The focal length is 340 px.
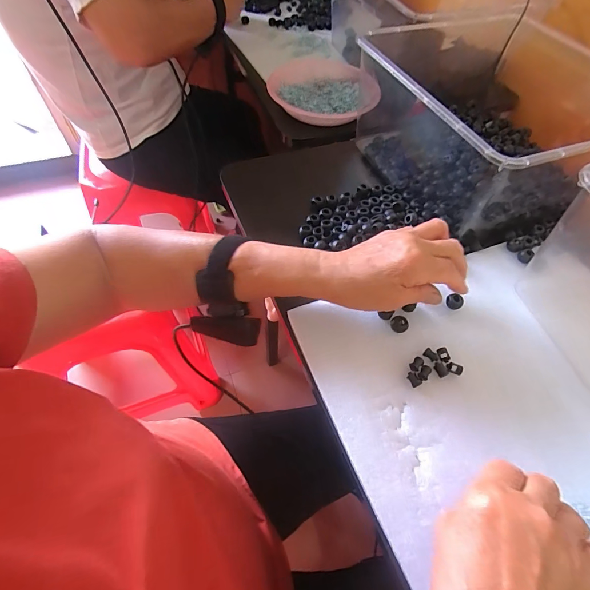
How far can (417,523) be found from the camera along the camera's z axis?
0.854ft

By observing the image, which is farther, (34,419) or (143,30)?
(143,30)

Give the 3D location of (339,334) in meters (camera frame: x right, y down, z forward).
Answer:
(0.048, 0.042, 0.356)

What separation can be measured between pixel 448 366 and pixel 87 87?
77.7 cm

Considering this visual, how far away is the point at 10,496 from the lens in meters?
0.175

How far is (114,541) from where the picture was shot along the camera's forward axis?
19.1cm

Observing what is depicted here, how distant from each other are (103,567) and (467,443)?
28.1 centimetres

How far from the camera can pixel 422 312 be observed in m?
0.365

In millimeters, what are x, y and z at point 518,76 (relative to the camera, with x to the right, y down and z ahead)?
(429, -415, 657)

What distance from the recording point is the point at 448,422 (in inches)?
12.03

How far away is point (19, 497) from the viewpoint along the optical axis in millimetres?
178

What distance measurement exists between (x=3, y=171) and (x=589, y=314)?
2.075 meters

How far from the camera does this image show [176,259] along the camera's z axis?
326 mm

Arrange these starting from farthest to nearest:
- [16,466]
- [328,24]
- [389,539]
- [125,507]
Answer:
[328,24] > [389,539] > [125,507] > [16,466]

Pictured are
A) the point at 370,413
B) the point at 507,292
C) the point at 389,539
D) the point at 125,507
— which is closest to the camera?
the point at 125,507

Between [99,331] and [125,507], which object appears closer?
[125,507]

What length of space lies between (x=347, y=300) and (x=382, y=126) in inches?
16.25

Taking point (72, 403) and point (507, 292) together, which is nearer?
point (72, 403)

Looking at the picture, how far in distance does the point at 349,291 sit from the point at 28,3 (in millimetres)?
713

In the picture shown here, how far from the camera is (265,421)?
51.8 cm

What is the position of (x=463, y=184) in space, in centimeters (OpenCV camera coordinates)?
(22.6, -14.6, 45.5)

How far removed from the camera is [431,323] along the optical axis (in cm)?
35.9

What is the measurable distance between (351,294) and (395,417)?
12.1 cm
